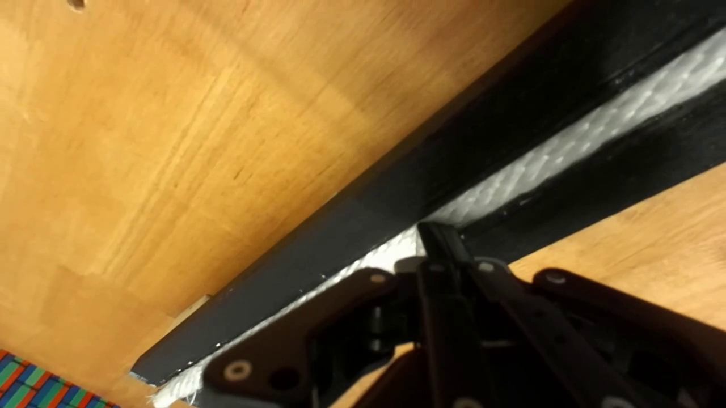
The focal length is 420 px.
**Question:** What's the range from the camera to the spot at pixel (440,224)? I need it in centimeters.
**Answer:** 16.6

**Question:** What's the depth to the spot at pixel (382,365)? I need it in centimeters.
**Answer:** 12.2

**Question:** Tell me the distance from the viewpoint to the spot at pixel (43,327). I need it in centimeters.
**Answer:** 44.9

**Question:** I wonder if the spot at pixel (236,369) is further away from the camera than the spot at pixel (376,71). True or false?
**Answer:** False

